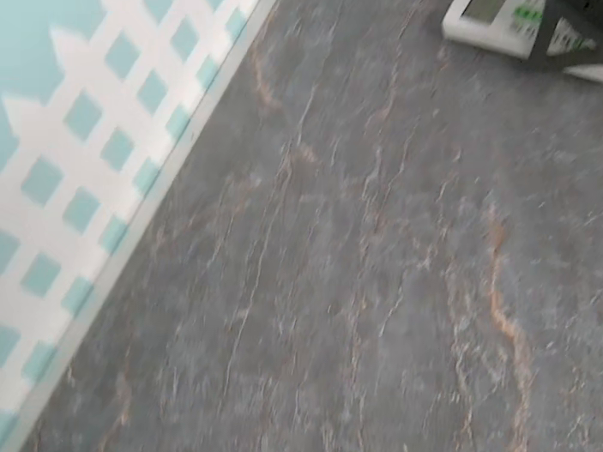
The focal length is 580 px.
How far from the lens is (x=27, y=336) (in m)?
0.491

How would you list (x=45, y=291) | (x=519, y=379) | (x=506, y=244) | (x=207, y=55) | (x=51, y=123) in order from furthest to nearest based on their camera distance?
(x=207, y=55)
(x=45, y=291)
(x=51, y=123)
(x=506, y=244)
(x=519, y=379)

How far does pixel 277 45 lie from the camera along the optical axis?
55.3 cm

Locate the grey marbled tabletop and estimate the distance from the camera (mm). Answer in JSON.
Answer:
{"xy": [336, 304], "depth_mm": 435}

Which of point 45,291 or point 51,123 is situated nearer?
point 51,123

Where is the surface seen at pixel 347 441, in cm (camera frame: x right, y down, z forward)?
(3.0, 13.3, 39.7)

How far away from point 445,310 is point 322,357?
0.301 feet

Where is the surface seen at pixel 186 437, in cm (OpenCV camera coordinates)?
(-8.5, 14.3, 43.0)

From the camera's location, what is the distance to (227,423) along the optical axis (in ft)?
1.395

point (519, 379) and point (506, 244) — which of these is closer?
point (519, 379)

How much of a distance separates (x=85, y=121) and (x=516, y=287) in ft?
1.171

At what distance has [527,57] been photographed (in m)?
0.441

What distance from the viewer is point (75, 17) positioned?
0.435 m

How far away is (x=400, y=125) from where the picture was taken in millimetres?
477

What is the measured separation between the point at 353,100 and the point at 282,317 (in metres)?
0.187

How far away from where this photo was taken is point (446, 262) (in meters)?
0.422

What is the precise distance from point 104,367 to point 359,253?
0.739 feet

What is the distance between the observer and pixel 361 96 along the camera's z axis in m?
0.500
